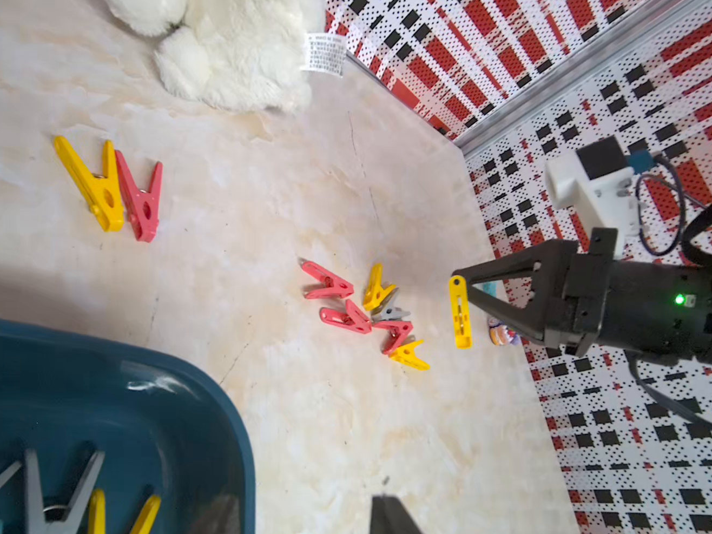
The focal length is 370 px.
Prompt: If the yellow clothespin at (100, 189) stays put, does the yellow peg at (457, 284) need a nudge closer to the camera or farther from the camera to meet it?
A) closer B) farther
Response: A

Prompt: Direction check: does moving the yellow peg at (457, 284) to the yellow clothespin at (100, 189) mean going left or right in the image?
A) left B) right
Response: A

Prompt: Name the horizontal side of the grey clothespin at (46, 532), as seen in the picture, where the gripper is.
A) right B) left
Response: A

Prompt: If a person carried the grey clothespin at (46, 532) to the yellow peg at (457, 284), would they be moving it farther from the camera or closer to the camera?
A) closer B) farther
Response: B

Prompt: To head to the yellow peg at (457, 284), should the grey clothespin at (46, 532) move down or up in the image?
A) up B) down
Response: A

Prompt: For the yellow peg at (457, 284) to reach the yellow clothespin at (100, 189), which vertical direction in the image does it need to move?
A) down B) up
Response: B

